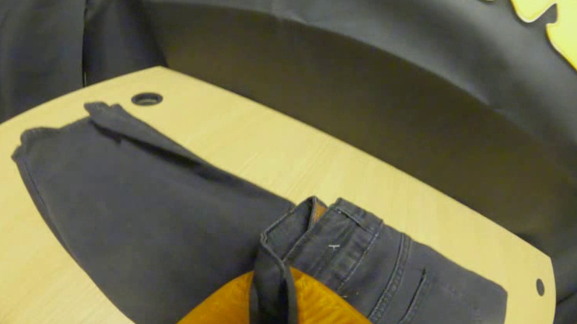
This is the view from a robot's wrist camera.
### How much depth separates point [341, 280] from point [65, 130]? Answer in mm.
Approx. 61 mm

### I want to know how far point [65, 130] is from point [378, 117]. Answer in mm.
Approx. 437 mm

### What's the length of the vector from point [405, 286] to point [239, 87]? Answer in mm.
Approx. 429 mm

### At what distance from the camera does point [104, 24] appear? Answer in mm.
Approx. 392 mm

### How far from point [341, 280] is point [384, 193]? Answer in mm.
Approx. 196 mm

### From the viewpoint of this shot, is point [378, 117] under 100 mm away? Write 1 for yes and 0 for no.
0

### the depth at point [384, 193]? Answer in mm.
Approx. 322 mm

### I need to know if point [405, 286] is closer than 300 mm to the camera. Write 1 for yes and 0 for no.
1

